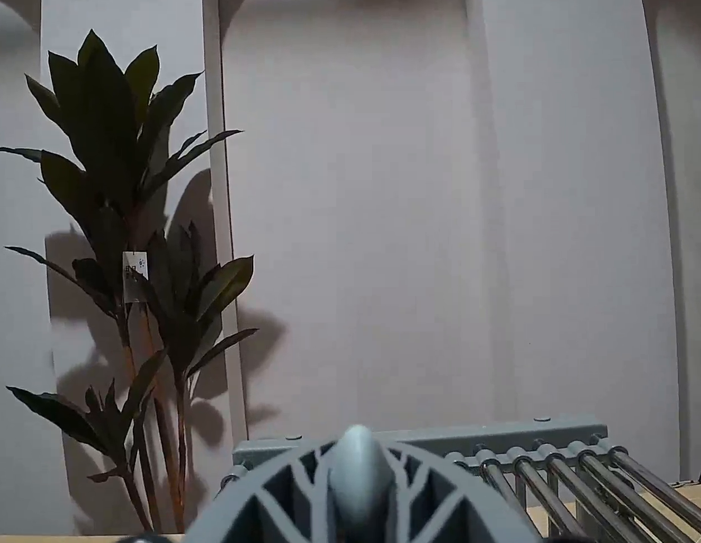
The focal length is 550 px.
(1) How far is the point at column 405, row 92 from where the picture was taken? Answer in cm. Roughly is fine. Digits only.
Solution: 169
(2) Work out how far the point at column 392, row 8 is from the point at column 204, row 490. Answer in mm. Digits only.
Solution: 1564
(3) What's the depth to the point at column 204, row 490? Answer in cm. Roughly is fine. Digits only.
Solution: 148
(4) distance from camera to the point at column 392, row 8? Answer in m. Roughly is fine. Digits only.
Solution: 1.70
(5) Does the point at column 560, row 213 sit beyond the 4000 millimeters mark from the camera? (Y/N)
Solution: N
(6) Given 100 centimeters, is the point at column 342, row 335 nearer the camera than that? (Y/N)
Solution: N
